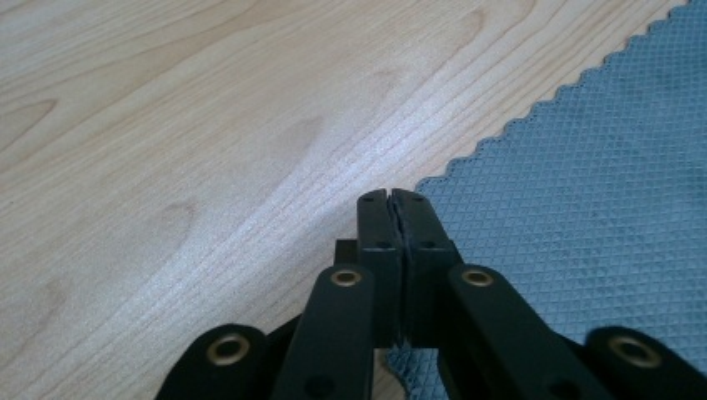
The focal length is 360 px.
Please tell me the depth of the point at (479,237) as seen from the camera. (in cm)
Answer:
It's roughly 11.4cm from the lens.
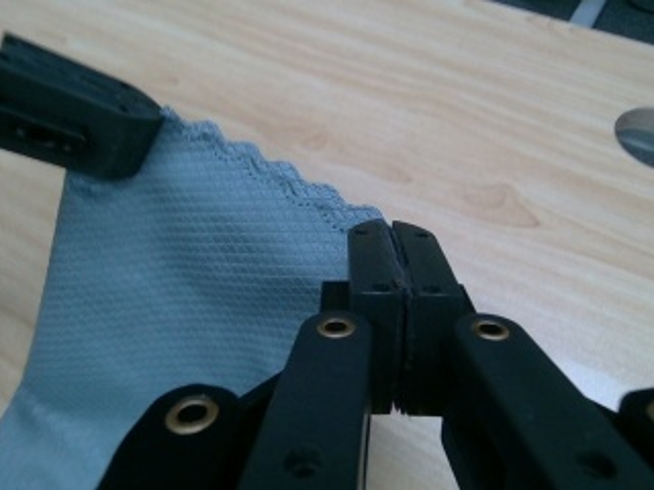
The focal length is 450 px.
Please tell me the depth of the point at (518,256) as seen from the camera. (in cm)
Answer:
It's roughly 20.4cm from the lens.
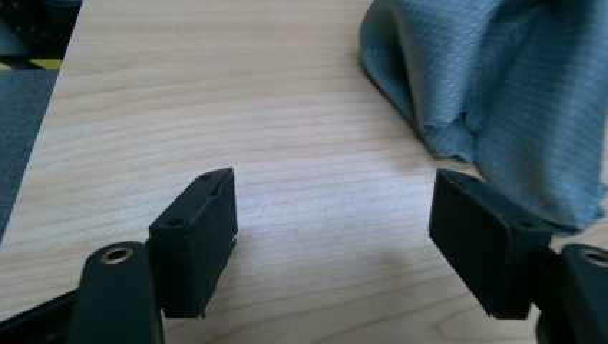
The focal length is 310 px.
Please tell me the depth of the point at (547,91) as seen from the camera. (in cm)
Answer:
It's roughly 11.6cm from the lens.
